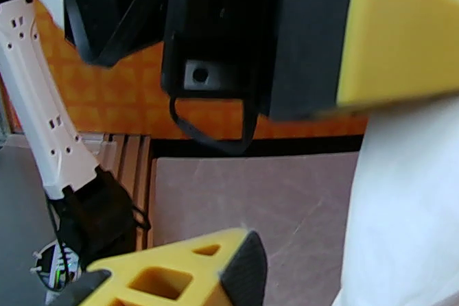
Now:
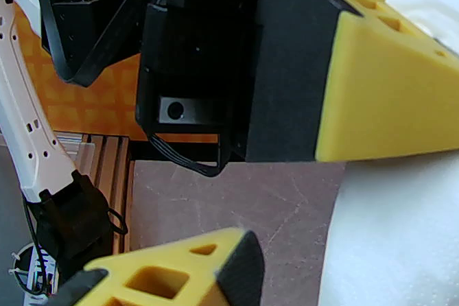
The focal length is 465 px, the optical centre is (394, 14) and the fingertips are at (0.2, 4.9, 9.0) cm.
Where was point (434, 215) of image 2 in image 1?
[455, 153]
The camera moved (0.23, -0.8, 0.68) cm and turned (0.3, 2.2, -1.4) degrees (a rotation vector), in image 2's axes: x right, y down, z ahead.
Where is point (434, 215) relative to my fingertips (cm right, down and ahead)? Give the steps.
Match in image 1: (455, 153)
Lens distortion: too large to triangulate
Depth by eye ≈ 9.6 cm
Right of the camera ≈ 0.9 cm
Down from the camera ≈ 4.5 cm
From the fingertips = (right, down, depth) - fingertips = (0.9, 4.5, 9.6) - (0.2, 4.9, 9.0) = (0.7, -0.4, 0.6) cm
If I closed now, would that point be between the fingertips? maybe
